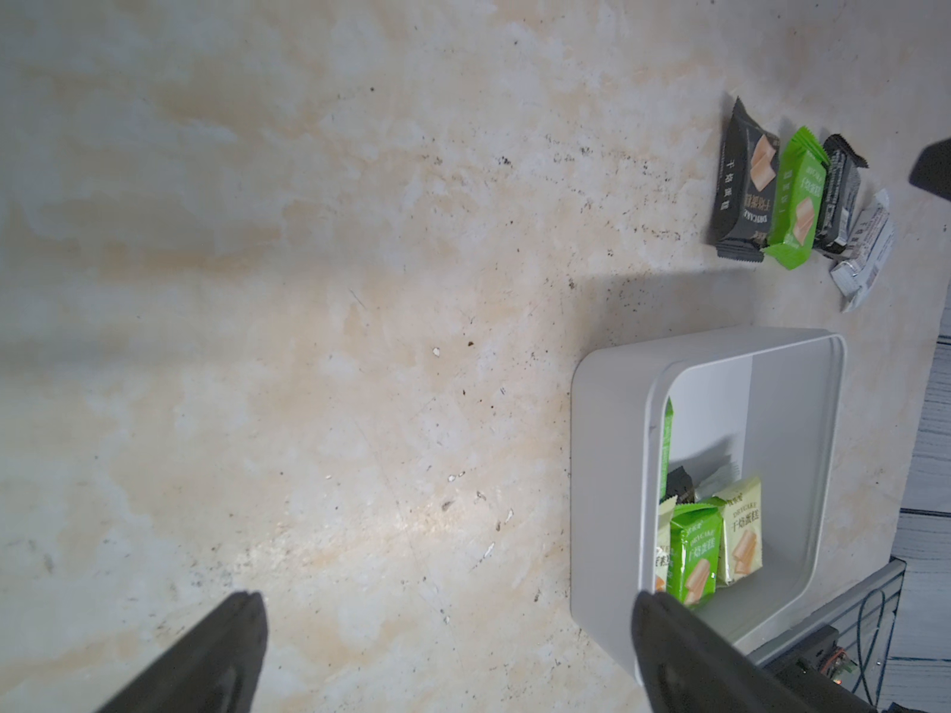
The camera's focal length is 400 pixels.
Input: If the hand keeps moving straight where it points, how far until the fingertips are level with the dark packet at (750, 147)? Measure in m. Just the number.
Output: 0.223
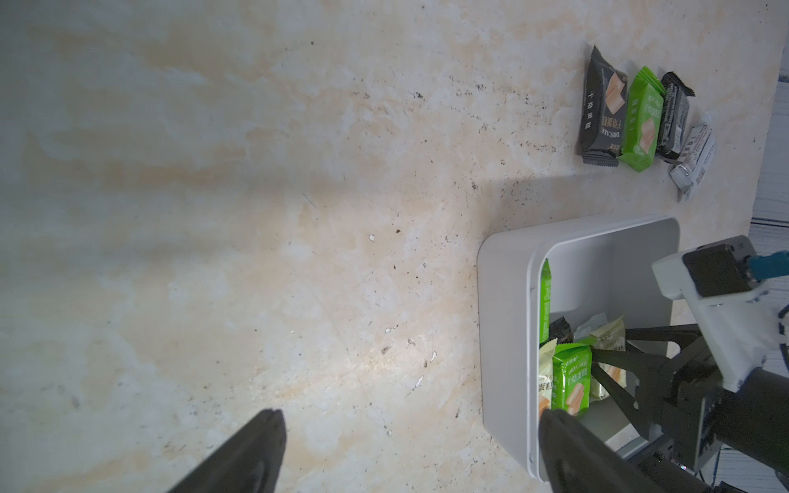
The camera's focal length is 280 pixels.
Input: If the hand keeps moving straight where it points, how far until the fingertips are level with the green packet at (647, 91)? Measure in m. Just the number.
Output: 0.243
